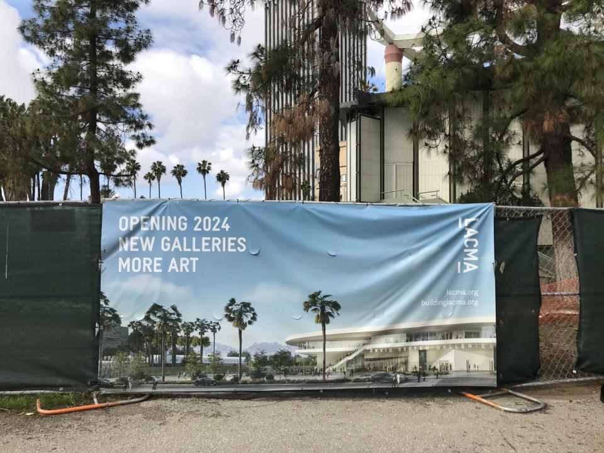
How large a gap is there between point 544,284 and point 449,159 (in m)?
5.17

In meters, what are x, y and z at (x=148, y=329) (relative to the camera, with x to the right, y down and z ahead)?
(-1.58, 1.07, 4.97)

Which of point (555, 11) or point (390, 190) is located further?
point (390, 190)

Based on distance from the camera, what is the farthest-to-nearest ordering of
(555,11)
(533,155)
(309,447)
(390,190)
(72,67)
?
(390,190), (72,67), (533,155), (555,11), (309,447)

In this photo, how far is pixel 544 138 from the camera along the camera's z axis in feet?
32.2

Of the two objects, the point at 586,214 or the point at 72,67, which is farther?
the point at 72,67

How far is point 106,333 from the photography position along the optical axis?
4934 millimetres

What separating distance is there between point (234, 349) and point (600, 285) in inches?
166

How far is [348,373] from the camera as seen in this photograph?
5.05 metres

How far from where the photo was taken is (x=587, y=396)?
5.22 m

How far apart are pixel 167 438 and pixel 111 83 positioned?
17.3 metres

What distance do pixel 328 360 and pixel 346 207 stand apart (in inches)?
64.2

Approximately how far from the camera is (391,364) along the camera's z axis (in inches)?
201

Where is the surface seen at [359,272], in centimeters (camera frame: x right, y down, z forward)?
(62, 49, 518)

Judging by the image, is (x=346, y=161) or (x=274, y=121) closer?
(x=274, y=121)

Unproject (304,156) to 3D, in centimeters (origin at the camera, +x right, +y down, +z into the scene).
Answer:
(6, -152, 1058)

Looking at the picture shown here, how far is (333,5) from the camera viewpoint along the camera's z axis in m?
8.78

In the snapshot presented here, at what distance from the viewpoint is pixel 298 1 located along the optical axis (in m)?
8.83

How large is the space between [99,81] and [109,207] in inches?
603

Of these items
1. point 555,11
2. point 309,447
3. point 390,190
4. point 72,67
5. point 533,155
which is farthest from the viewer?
point 390,190

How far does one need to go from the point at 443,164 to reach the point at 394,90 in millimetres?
12487

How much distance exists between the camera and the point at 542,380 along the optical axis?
18.0ft

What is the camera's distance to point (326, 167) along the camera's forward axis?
29.8 feet
